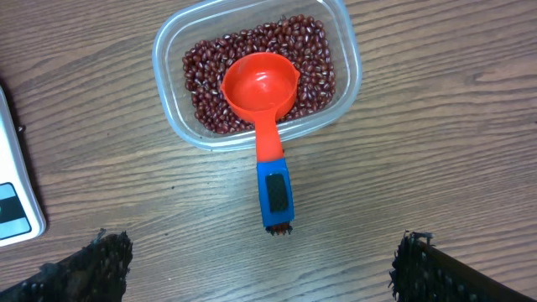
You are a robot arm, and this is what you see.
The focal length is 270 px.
The along-axis distance from the fingertips to the white scale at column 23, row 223 works out to 148 millimeters.
Centering the tool tip on the scoop calls for a sideways translation of 7 millimeters to the left.
In gripper coordinates, the vertical delta from the gripper's pointing axis to the scoop is 22 millimeters up.
